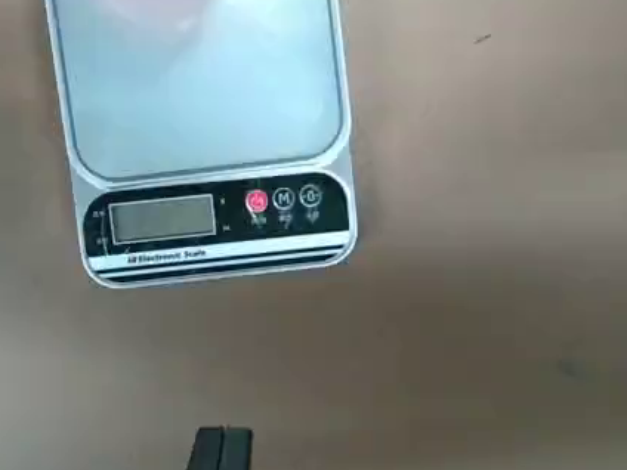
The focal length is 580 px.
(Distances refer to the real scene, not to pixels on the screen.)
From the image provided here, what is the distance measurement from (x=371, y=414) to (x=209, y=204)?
15.8 centimetres

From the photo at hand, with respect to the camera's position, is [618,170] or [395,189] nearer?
[395,189]

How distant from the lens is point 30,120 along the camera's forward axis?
30.4 centimetres

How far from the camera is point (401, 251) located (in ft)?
1.123

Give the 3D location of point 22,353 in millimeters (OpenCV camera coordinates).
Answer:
(-164, 67, 305)

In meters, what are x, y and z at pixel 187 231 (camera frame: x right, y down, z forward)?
(-0.067, -0.002, 0.300)

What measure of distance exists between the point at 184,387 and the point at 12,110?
182 mm

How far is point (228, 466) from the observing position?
0.123 metres

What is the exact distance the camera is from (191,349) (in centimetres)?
32.1

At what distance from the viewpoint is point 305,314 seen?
0.333 meters

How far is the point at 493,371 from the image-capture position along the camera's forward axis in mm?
354

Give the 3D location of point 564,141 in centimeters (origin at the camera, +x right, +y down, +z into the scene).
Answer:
(14.7, -5.5, 35.8)

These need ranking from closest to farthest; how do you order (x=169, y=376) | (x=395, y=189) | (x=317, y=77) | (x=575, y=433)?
(x=317, y=77) < (x=169, y=376) < (x=395, y=189) < (x=575, y=433)

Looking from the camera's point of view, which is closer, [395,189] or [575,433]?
[395,189]

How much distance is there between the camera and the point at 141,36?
281mm

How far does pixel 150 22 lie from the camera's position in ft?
0.925

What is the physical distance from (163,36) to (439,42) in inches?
6.23

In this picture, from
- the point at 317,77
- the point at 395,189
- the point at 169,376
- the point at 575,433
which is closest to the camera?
the point at 317,77

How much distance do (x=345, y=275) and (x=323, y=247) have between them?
0.103 ft

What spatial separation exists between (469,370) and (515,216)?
0.096 meters

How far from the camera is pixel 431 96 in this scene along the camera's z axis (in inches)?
13.53

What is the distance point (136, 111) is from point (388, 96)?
14.3 cm

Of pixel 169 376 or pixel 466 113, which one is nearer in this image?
pixel 169 376
